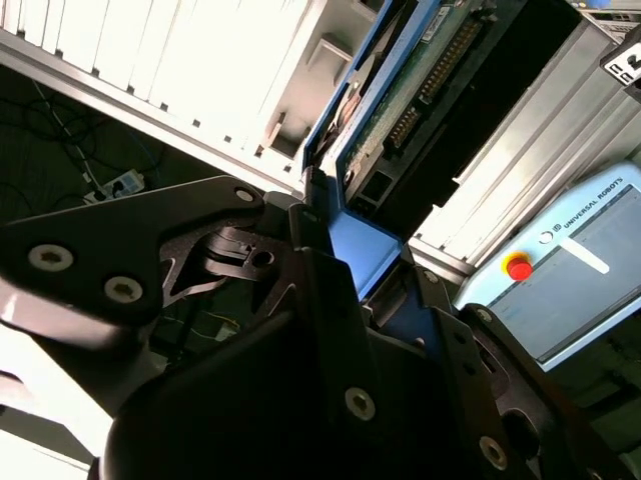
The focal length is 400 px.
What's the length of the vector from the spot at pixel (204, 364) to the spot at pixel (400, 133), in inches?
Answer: 3.6 in
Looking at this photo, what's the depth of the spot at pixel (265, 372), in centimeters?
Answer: 7.1 cm
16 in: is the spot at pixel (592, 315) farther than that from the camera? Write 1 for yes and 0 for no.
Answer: 1
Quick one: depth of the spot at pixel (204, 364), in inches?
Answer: 2.6 in
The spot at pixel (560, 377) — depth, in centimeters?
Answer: 187.9 cm
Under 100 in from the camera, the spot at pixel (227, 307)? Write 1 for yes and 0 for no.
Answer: 1
